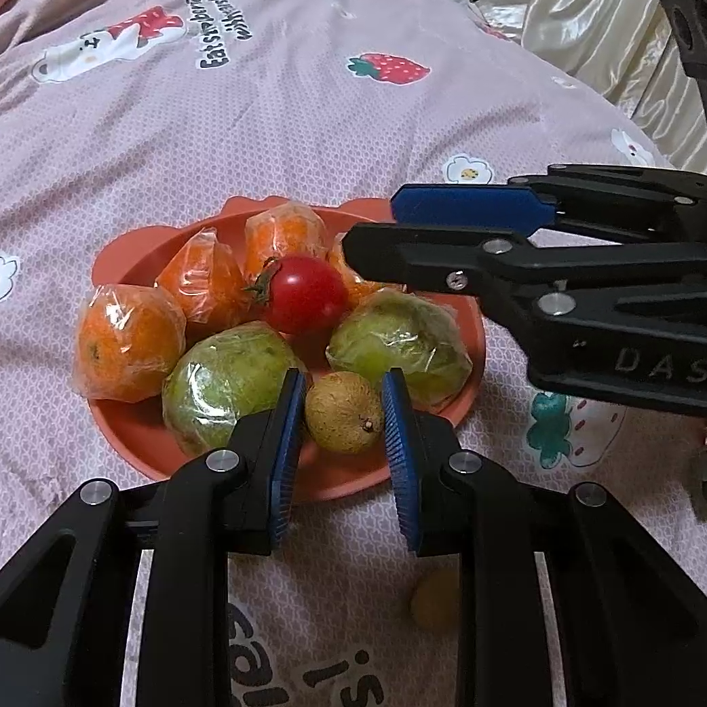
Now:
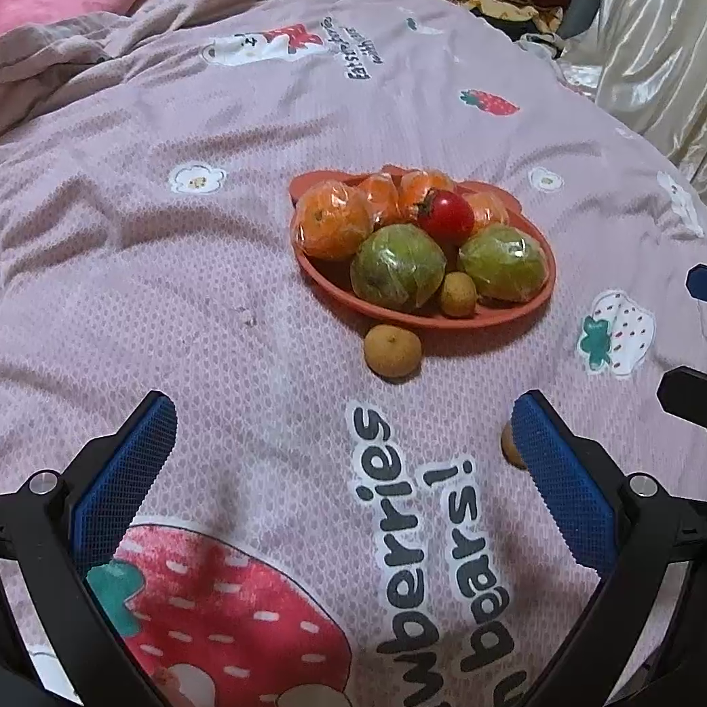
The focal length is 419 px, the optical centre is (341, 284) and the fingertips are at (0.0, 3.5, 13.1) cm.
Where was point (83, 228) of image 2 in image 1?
out of view
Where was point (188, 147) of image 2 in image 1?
out of view
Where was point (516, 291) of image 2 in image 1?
[421, 401]
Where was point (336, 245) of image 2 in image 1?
[129, 390]
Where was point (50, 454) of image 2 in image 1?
out of view
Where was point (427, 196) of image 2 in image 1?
[263, 271]
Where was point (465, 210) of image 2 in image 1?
[329, 281]
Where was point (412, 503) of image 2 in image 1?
out of view
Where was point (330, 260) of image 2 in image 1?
[132, 403]
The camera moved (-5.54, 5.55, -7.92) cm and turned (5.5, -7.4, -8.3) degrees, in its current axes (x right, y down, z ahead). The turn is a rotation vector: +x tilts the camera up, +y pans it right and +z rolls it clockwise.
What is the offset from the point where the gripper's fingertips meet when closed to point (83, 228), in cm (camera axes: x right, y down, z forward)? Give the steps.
In image 1: out of view, so can't triangulate
Estimated depth ≈ 20.6 cm
Right of the camera ≈ -14.8 cm
Down from the camera ≈ -3.2 cm
Offset = (right, down, depth) - fingertips = (-14.8, -3.2, 20.6) - (0.0, 3.5, 13.1) = (-14.8, -6.7, 7.5) cm
Between the fingers? no
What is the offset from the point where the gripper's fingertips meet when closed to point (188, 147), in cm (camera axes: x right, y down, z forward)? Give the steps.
In image 1: out of view, so can't triangulate
Estimated depth ≈ 25.2 cm
Right of the camera ≈ -10.0 cm
Down from the camera ≈ -9.0 cm
Offset = (right, down, depth) - fingertips = (-10.0, -9.0, 25.2) - (0.0, 3.5, 13.1) = (-10.0, -12.5, 12.1) cm
Between the fingers? no
